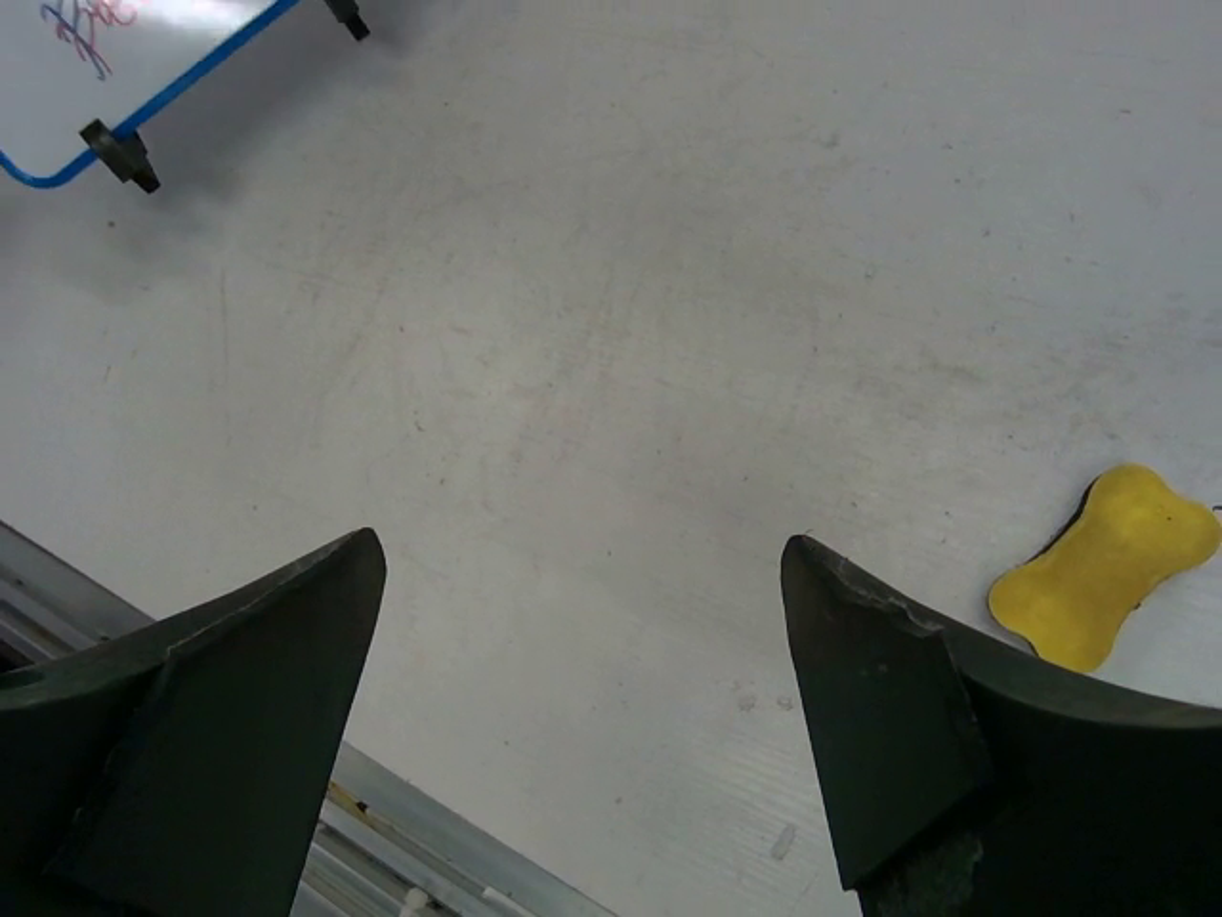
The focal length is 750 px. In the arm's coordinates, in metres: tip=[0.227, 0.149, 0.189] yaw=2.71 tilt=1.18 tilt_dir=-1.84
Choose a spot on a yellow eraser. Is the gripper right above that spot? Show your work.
Yellow eraser: at (1135, 533)
Going straight down, the gripper lands at: (746, 613)
Error right in the picture ≈ 0.135 m
Error up in the picture ≈ 0.023 m
Picture right, in the arm's axes = (cos(yaw), sin(yaw)) = (cos(2.71), sin(2.71)) = (-0.908, 0.418)
Picture up, in the arm's axes = (-sin(yaw), cos(yaw)) = (-0.418, -0.908)
Move = error right × picture right + error up × picture up = 0.135 × (-0.908, 0.418) + 0.023 × (-0.418, -0.908) = (-0.132, 0.036) m
New position = tip + move = (0.227, 0.149) + (-0.132, 0.036) = (0.095, 0.185) m
Length of the move = √((-0.132)² + 0.036²) = 0.137 m
Lined up (within 0.02 m)? 0.137 ≥ 0.02, so no
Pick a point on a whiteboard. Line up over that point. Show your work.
Whiteboard: at (83, 62)
Going straight down, the gripper lands at: (746, 613)
Error right in the picture ≈ -0.319 m
Error up in the picture ≈ 0.280 m
Picture right, in the arm's axes = (cos(yaw), sin(yaw)) = (cos(2.71), sin(2.71)) = (-0.908, 0.418)
Picture up, in the arm's axes = (-sin(yaw), cos(yaw)) = (-0.418, -0.908)
Move = error right × picture right + error up × picture up = -0.319 × (-0.908, 0.418) + 0.280 × (-0.418, -0.908) = (0.173, -0.388) m
New position = tip + move = (0.227, 0.149) + (0.173, -0.388) = (0.400, -0.239) m
Length of the move = √(0.173² + (-0.388)²) = 0.425 m
Lined up before moving (within 0.02 m)? 0.425 ≥ 0.02, so no
